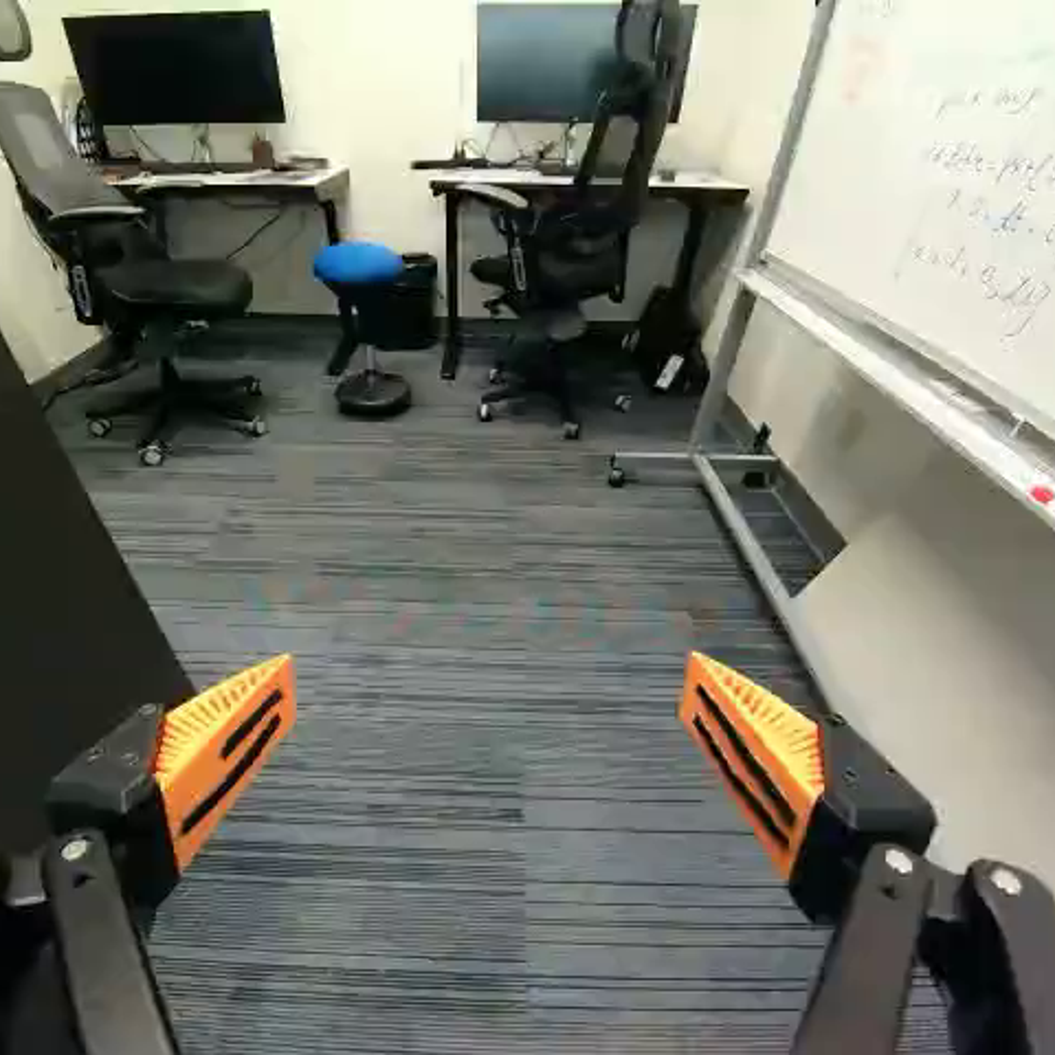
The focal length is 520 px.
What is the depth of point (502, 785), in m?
1.020
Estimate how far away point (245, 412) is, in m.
2.063
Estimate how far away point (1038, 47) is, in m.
0.629
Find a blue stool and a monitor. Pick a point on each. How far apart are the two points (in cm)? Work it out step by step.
Blue stool: at (359, 273), depth ≈ 179.7 cm
Monitor: at (203, 67), depth ≈ 204.0 cm
Gap in the image plane ≈ 118.8 cm
Depth gap = 204.0 − 179.7 = 24.3 cm
Distance = √(gap in the image plane² + depth gap²) = √(118.8² + 24.3²) = 121.3 cm
